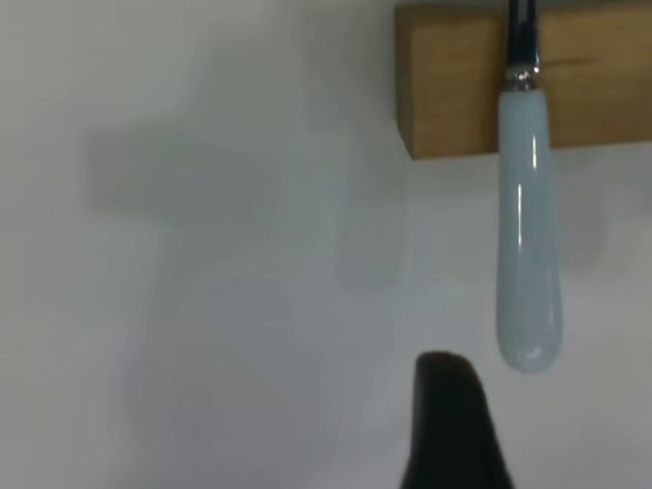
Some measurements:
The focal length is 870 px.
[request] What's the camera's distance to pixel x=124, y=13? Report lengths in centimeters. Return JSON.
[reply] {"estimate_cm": 20.9}
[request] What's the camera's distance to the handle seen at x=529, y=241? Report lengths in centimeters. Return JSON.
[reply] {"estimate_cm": 18.0}
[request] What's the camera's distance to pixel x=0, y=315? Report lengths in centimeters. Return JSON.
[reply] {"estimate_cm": 23.4}
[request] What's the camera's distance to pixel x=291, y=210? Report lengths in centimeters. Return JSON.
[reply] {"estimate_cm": 22.7}
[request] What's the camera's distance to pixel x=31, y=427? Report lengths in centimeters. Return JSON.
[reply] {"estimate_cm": 24.6}
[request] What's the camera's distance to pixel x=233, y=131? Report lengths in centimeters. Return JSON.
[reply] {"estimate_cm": 21.9}
